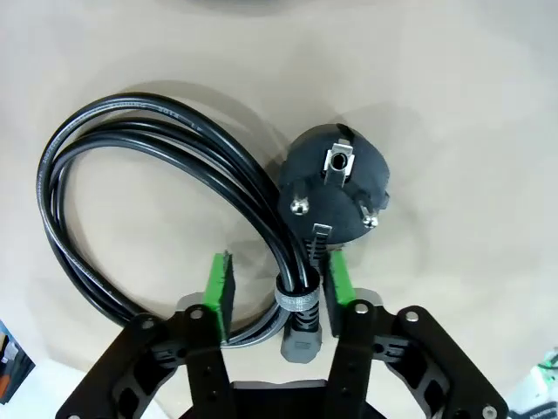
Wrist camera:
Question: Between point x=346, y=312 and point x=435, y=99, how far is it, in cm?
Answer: 8.6cm

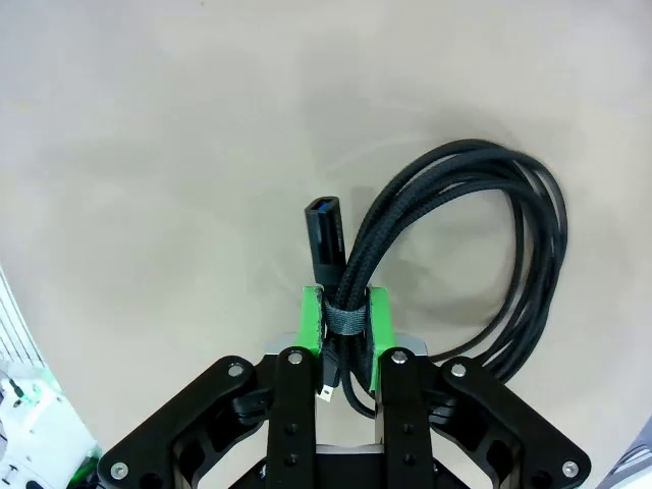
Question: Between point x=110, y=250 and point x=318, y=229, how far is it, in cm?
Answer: 12.7cm

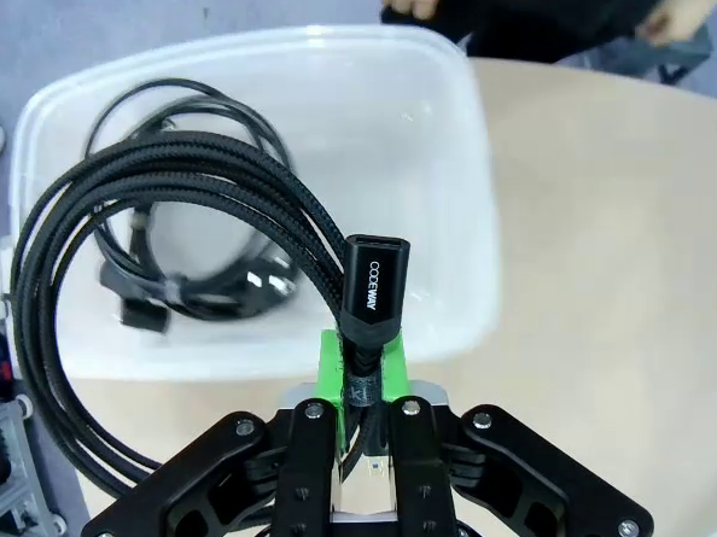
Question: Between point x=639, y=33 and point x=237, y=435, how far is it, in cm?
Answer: 65.1cm

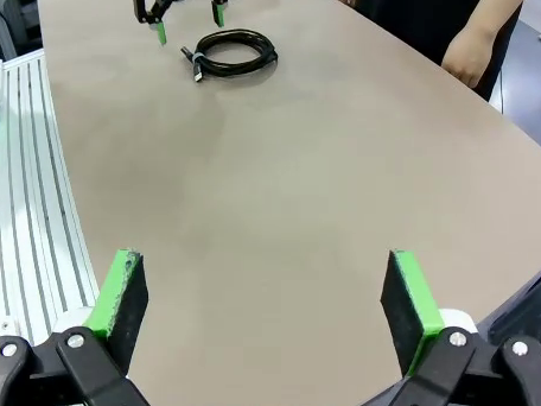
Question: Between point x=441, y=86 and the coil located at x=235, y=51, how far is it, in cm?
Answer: 34.4cm

